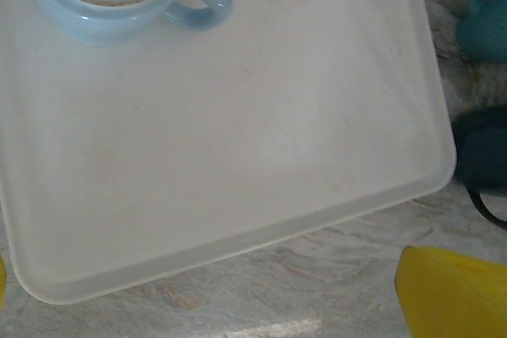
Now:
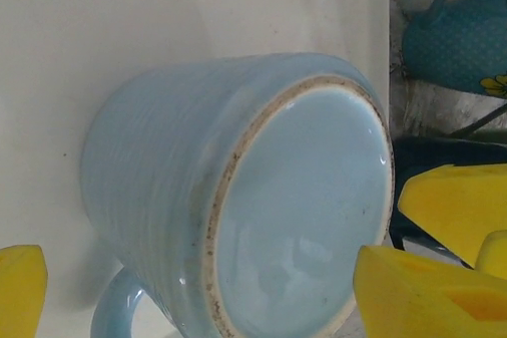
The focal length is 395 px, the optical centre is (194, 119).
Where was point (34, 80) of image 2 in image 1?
[188, 63]
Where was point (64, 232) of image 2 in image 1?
[205, 142]
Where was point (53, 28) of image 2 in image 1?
[195, 38]
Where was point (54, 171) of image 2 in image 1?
[198, 108]
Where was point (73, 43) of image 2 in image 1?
[205, 44]
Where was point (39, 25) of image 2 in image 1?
[189, 37]
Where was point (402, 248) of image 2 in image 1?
[479, 198]
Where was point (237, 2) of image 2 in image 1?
[299, 17]
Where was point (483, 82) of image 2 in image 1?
out of view
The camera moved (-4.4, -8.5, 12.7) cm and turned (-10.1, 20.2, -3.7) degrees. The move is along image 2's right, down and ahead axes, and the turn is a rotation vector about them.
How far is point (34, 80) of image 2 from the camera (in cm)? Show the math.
Same point in image 1: (188, 63)
Lens distortion: small
With the camera's turn undone = (188, 63) rotated by (10.1, -20.2, 3.7) degrees = (45, -23)
Parallax in y = -23 - 80 = -103 px
Pixels from centre = -23 - 119 = -142 px
Depth = (focal length * move down - pixels from centre * move ahead) / parallax = (395 * (-8.5) - (-142) * 12.7) / (-103) = (-3357.5 - (-1803.4)) / (-103) = -1554.1 / (-103) = 15.1 cm
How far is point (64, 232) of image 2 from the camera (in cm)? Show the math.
Same point in image 1: (205, 142)
Lens distortion: small
With the camera's turn undone = (205, 142) rotated by (10.1, -20.2, 3.7) degrees = (61, 67)
Parallax in y = 67 - 232 = -165 px
Pixels from centre = 67 - 119 = -52 px
Depth = (focal length * move down - pixels from centre * move ahead) / parallax = (395 * (-8.5) - (-52) * 12.7) / (-165) = (-3357.5 - (-660.4)) / (-165) = -2697.1 / (-165) = 16.3 cm
